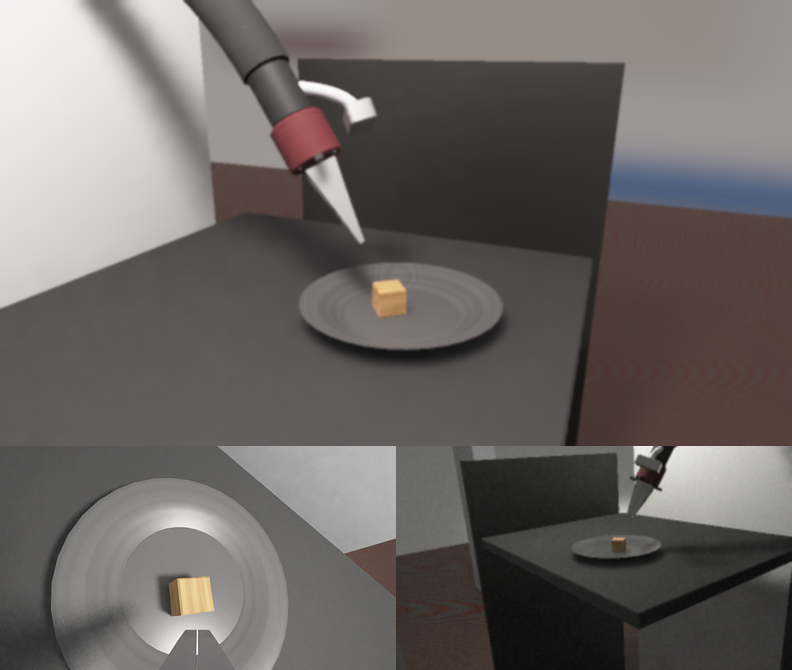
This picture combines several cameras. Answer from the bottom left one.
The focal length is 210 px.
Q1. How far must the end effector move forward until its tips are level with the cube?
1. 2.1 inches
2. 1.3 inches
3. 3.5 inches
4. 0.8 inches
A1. 1.

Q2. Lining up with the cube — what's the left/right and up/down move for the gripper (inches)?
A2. left 0.2 inches / up 0.1 inches

